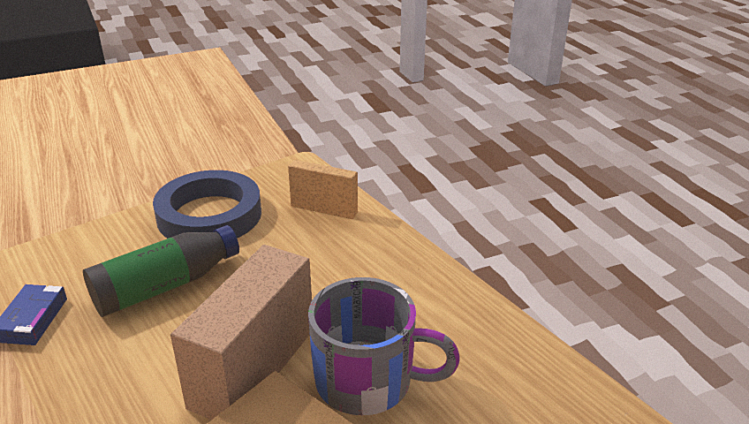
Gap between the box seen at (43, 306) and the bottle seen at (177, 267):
2.1 cm
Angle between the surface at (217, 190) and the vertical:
0 deg
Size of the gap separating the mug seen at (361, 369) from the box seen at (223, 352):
2.3 cm
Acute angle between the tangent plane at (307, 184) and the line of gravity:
0 deg
